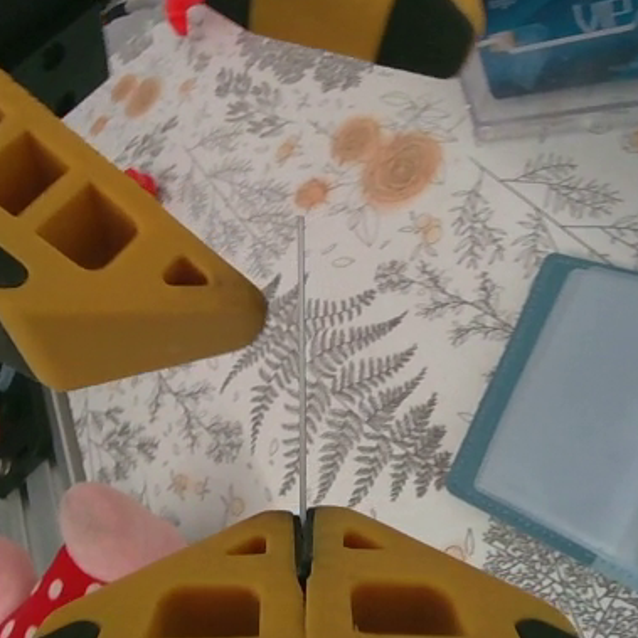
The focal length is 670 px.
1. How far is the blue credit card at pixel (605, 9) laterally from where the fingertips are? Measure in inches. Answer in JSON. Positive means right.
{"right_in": 4.8}
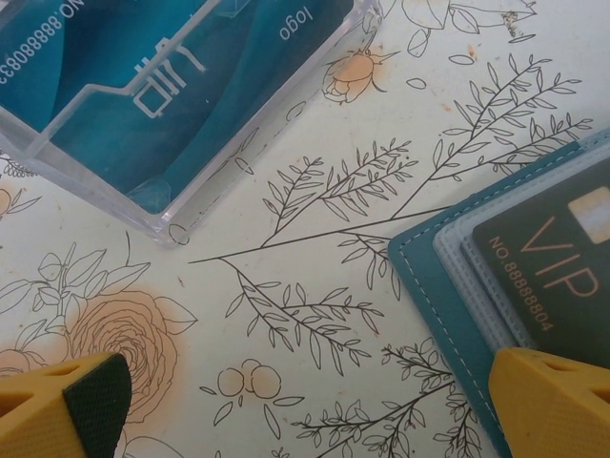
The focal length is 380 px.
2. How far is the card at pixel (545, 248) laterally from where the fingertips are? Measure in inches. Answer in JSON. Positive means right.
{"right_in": 2.3}
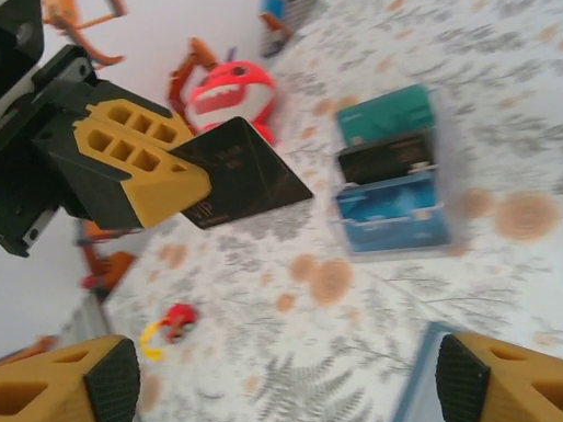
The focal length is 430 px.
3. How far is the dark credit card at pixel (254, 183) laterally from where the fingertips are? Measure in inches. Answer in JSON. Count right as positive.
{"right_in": -0.6}
